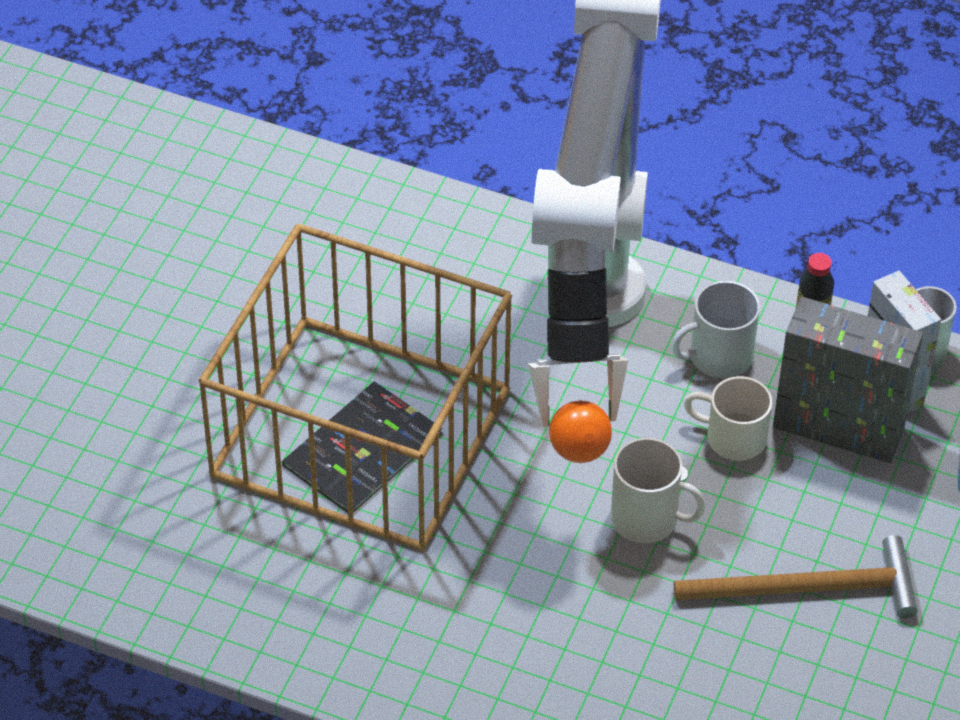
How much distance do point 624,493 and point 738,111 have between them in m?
1.83

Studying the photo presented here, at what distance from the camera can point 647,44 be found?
17.721ft

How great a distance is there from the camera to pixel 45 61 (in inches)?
165.51

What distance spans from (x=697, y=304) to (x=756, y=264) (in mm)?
1276

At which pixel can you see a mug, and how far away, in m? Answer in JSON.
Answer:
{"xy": [735, 417], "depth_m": 3.783}

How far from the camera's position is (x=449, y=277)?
3678 millimetres

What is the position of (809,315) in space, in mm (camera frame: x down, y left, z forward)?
(-57, -422, 3641)

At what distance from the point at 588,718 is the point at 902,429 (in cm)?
60.9

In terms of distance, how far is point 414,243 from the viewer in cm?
398.1

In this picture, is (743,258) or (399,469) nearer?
(399,469)

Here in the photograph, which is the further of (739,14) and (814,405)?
(739,14)

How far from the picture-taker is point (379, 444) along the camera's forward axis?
3.50 m

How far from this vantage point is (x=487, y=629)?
3570 millimetres

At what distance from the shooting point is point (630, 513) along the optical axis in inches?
142.34

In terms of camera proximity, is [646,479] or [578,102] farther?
[646,479]

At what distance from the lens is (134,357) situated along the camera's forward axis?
3.85m

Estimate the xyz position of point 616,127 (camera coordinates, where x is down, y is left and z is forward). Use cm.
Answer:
(-28.3, -16.6, 346.0)

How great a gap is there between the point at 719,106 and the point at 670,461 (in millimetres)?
1780
